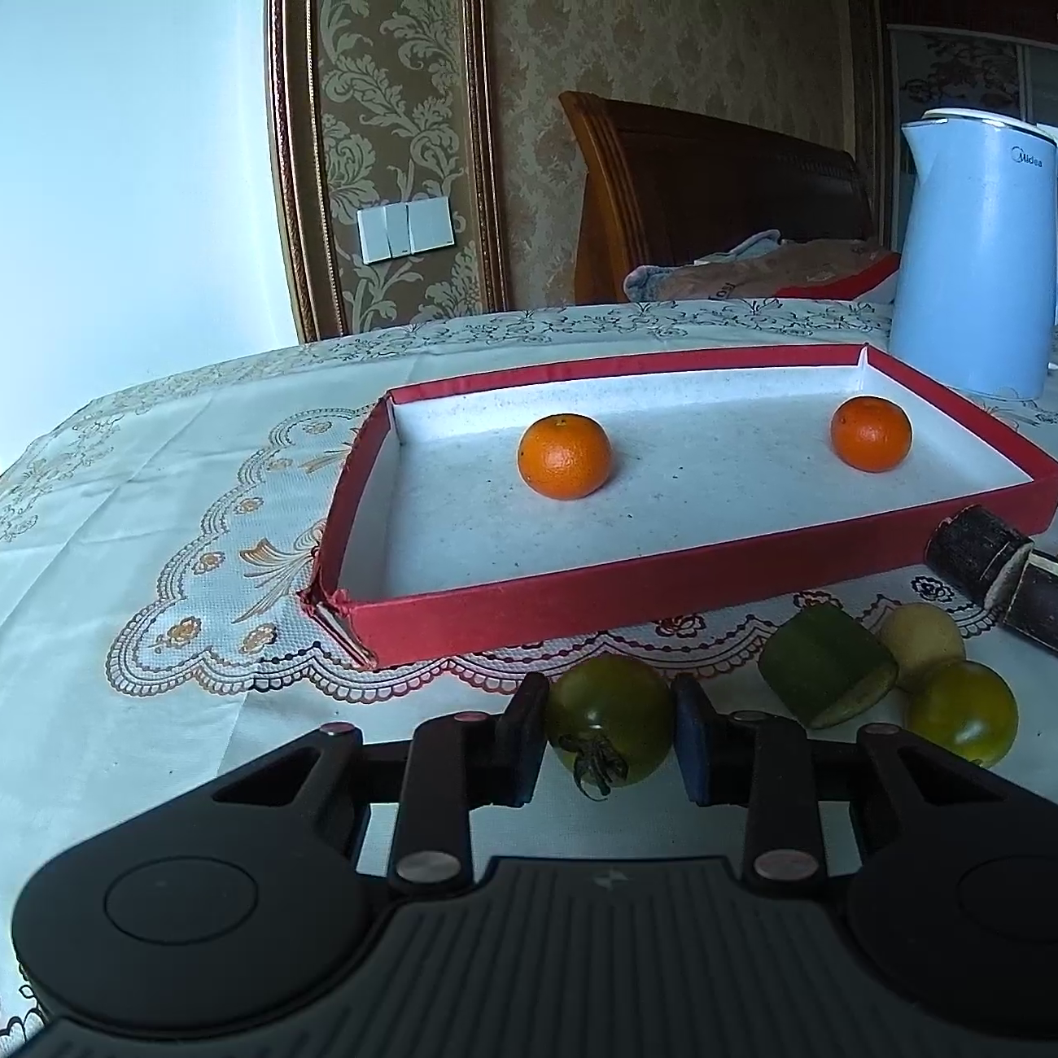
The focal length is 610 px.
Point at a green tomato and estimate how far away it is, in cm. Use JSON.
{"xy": [608, 716], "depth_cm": 13.2}
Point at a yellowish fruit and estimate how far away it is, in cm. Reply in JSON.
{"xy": [925, 643], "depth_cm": 17.0}
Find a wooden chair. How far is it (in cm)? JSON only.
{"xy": [714, 187], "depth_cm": 136.6}
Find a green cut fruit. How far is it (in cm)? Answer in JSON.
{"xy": [828, 667], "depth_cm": 16.0}
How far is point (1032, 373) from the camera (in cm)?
40.2
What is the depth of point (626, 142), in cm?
110.3
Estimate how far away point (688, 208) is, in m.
1.29
